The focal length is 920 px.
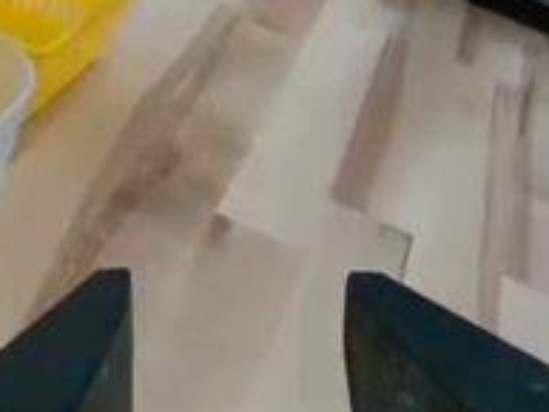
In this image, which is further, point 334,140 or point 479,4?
point 479,4

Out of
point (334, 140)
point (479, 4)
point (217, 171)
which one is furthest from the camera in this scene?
point (479, 4)

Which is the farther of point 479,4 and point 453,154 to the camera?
point 479,4

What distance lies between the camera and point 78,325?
8.8 centimetres

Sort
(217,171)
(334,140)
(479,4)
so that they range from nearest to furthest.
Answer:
(217,171), (334,140), (479,4)

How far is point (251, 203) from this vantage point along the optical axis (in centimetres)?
42.5

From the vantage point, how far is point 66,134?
41.6 cm

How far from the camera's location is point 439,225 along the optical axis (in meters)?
0.46

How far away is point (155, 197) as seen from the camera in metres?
0.40

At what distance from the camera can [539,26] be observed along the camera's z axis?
66.2cm

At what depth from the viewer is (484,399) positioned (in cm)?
7.7

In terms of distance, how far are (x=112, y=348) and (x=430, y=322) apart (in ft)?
0.10

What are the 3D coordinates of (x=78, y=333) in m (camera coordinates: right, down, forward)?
(-0.018, 0.012, 0.085)

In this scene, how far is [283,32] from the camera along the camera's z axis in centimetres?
54.8

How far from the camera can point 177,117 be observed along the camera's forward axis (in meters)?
0.45

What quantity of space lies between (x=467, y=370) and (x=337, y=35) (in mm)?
497

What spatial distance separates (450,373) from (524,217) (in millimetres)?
420

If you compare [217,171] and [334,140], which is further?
[334,140]

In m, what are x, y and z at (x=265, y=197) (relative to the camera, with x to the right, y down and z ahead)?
(-0.005, -0.004, 0.430)

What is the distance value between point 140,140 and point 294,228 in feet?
0.27

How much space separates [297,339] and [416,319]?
11.08 inches

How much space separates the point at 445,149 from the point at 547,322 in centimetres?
11.8

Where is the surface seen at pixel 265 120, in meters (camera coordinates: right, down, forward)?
(-0.006, -0.044, 0.477)
